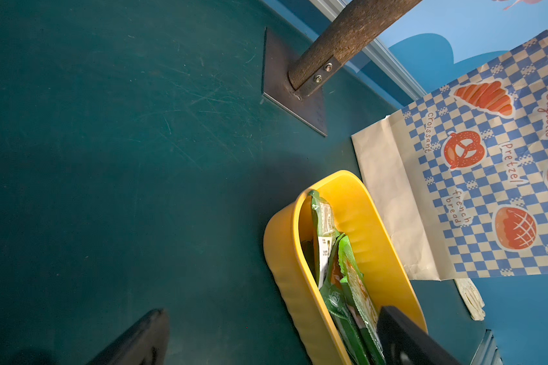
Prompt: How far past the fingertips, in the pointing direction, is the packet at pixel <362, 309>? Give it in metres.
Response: around 0.063 metres

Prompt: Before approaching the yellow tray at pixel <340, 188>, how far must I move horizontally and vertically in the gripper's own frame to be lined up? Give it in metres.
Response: right by 0.082 metres and down by 0.041 metres

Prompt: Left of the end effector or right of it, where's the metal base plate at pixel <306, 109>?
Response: right

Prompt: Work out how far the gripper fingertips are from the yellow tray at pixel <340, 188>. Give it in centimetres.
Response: around 19.9 centimetres

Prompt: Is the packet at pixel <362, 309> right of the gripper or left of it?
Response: right

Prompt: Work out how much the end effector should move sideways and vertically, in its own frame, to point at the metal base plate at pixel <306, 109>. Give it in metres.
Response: right by 0.049 metres and up by 0.029 metres

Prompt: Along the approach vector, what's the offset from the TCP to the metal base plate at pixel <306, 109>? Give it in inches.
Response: around 11.7 inches

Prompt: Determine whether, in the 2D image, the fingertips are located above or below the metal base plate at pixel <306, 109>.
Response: below

